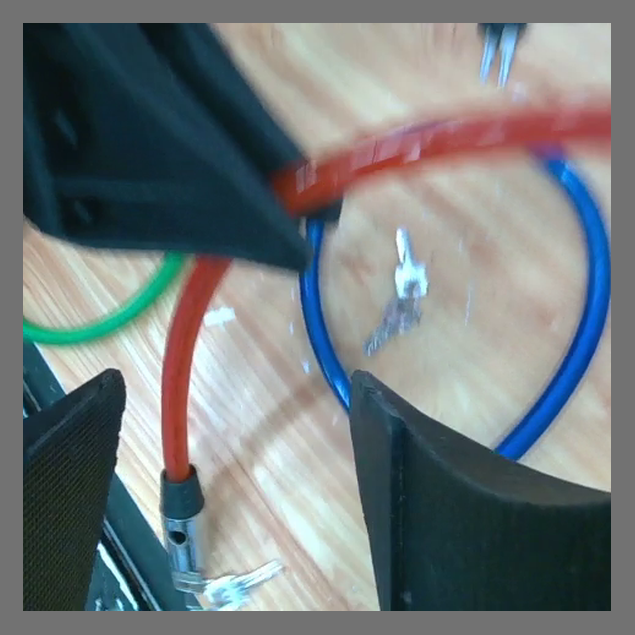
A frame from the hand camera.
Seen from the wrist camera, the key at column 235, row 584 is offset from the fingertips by 0.008 meters left.
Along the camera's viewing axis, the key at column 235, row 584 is 0.304 meters out.
